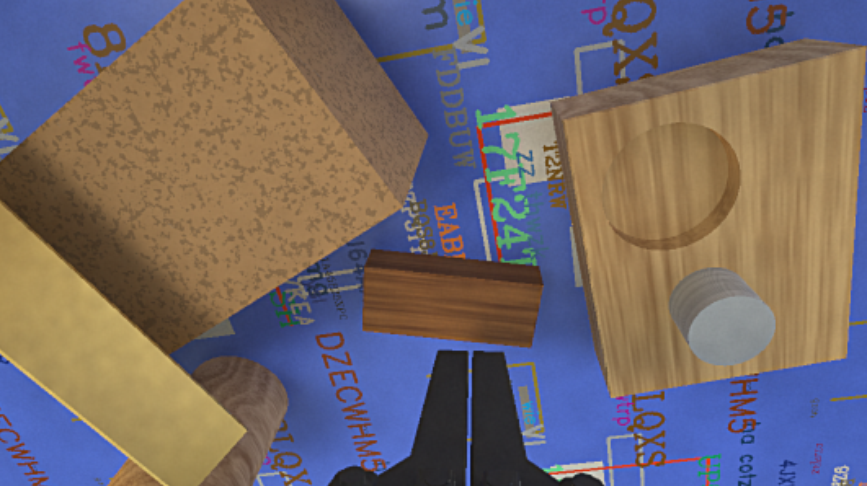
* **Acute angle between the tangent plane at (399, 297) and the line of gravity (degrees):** 90 deg
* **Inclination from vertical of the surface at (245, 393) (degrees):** 0 deg
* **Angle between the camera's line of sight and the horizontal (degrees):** 64 deg
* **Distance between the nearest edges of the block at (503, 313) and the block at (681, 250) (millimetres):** 14 mm
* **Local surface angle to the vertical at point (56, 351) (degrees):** 36 deg
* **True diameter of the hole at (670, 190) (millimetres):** 37 mm
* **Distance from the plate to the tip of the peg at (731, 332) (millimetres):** 16 mm
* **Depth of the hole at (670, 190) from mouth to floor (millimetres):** 7 mm
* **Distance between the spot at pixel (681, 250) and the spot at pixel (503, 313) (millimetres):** 59 mm
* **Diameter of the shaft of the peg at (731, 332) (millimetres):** 23 mm
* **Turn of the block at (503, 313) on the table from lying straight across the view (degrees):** 4 deg
